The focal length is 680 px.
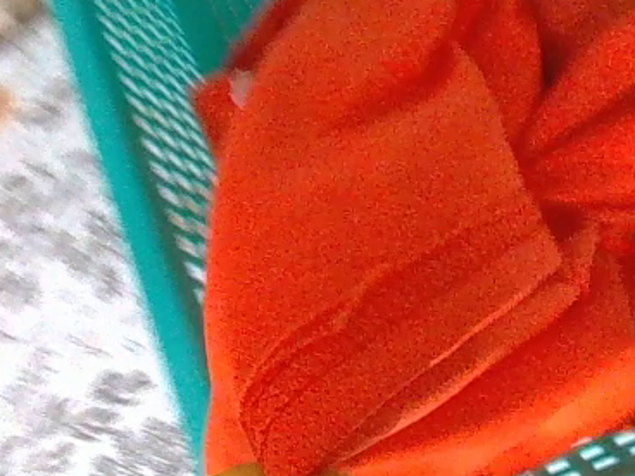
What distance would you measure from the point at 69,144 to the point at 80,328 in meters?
0.106

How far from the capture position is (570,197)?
23.0cm

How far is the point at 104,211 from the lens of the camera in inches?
13.75

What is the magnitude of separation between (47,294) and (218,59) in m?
0.152

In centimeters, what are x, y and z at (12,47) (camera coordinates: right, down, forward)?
(-18.6, -11.6, 39.7)

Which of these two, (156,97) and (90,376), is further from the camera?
(90,376)

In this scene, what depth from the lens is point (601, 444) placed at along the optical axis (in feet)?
0.641

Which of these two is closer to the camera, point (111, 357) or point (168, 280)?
point (168, 280)

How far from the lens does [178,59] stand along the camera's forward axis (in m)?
0.321

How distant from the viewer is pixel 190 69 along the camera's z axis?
1.070 feet

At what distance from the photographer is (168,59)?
12.18 inches

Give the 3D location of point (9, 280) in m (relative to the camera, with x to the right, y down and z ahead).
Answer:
(-0.166, 0.023, 0.350)

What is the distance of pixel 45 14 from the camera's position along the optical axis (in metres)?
0.411

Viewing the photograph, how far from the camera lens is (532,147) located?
0.769ft

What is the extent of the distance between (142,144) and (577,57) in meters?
0.156

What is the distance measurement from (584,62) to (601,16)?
3.8cm
